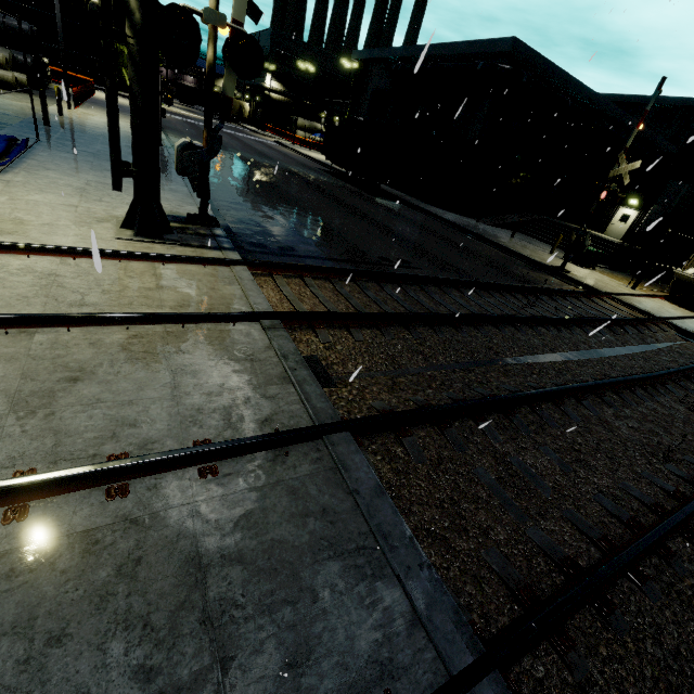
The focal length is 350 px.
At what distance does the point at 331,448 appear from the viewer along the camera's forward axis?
11.3ft

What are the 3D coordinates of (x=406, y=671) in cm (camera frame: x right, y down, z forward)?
(36, 198, 212)

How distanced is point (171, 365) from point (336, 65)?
8142 centimetres

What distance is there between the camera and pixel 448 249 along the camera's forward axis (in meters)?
15.2

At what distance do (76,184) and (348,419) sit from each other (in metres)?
9.21

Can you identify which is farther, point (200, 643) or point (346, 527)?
point (346, 527)

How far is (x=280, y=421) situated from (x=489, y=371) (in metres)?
4.27

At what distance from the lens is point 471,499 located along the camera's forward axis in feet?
11.6

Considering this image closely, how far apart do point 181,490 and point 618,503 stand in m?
4.75

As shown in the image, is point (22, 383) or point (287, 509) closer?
point (287, 509)

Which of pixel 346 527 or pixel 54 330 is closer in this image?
pixel 346 527

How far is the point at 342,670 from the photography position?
2.04m

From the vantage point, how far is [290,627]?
215cm

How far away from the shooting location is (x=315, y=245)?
33.9ft

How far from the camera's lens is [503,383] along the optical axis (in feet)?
19.4

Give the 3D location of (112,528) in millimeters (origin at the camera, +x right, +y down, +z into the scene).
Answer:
(-1592, 1232, 2354)

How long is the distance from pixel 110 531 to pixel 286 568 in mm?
1215

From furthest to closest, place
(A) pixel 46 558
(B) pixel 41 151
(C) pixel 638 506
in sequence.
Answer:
(B) pixel 41 151
(C) pixel 638 506
(A) pixel 46 558

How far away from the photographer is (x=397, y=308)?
297 inches

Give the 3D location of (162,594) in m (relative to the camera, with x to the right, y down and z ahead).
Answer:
(-1.13, 1.51, 2.12)

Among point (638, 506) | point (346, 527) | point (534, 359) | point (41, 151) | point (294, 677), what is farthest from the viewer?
point (41, 151)

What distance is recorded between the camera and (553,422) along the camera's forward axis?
205 inches

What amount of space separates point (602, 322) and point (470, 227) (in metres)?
13.3
